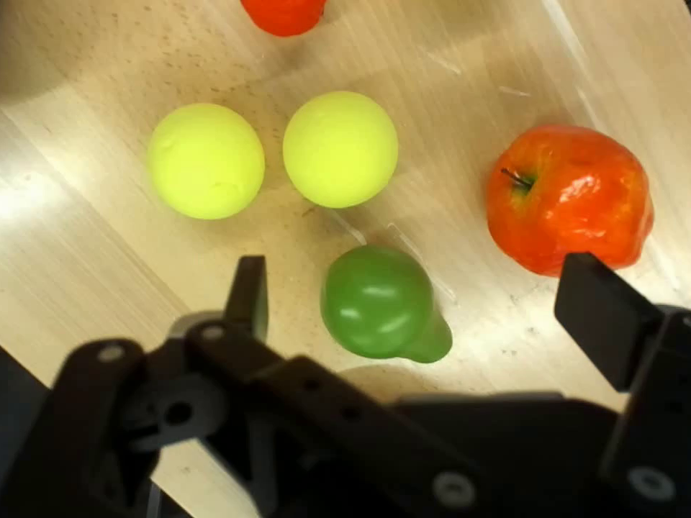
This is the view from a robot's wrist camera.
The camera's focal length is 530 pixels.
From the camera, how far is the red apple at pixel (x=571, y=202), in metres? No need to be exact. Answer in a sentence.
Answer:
The distance from the camera to the red apple at pixel (x=571, y=202) is 0.26m.
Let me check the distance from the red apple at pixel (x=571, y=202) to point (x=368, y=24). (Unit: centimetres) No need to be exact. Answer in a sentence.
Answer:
Going straight from the red apple at pixel (x=571, y=202) to point (x=368, y=24) covers 14cm.
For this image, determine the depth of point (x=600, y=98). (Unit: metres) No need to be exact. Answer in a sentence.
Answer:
The depth of point (x=600, y=98) is 0.30m.
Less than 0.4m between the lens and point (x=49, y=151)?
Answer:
yep
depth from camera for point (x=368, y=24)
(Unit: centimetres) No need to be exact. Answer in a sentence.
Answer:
In camera coordinates, point (x=368, y=24) has a depth of 29cm.
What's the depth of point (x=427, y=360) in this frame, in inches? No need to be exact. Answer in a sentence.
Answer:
The camera is separated from point (x=427, y=360) by 13in.
